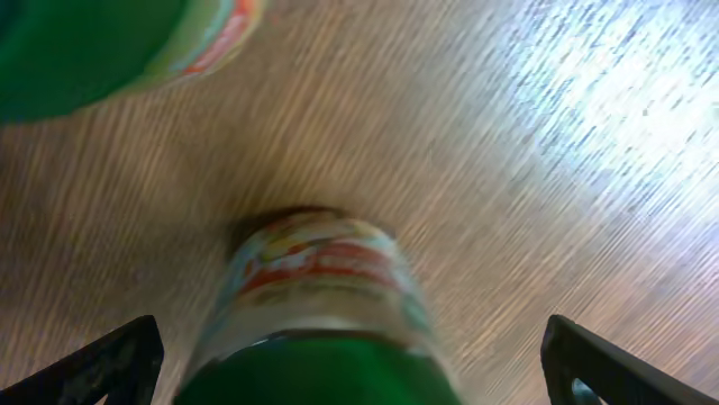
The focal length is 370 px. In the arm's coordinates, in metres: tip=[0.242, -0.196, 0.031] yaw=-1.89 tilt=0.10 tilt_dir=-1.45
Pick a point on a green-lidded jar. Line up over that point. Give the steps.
Green-lidded jar: pixel (320, 282)
Spot straight below the gripper: (346, 254)
Gap right in the image ≈ -0.008 m
Gap up in the image ≈ 0.020 m (measured in the arm's xy plane; from this camera angle, the point appears below the landing spot)
Image right, in the arm's axes = (cos(yaw), sin(yaw)) = (cos(-1.89), sin(-1.89)) = (-0.314, -0.949)
Image up, in the arm's axes = (-sin(yaw), cos(yaw)) = (0.949, -0.314)
Move = gap right × image right + gap up × image up = -0.008 × (-0.314, -0.949) + 0.020 × (0.949, -0.314) = (0.021, 0.001) m
Goal = tip + move = (0.242, -0.196) + (0.021, 0.001) = (0.263, -0.195) m
Distance to move = √(0.021² + 0.001²) = 0.021 m
Lined up to begin with (within 0.02 m)? 0.021 ≥ 0.02, so no
